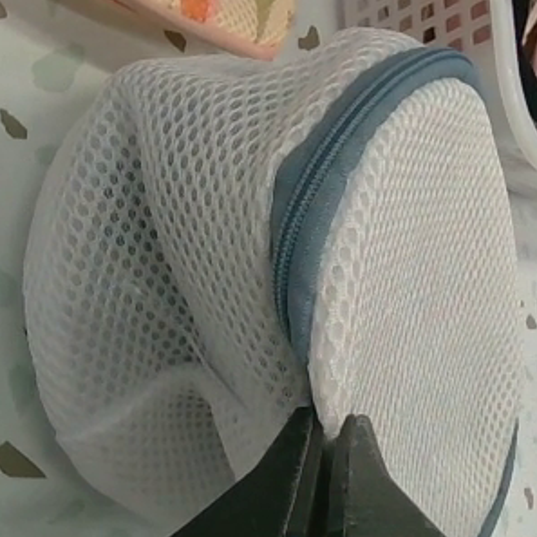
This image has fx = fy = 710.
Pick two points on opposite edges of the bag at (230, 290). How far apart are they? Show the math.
True span ≈ 14.0 cm
Endpoints: (24, 290), (514, 290)
Span in pixels = 514 - 24 = 490 px
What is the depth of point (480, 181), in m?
0.197
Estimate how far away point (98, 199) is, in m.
0.164
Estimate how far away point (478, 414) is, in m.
0.214
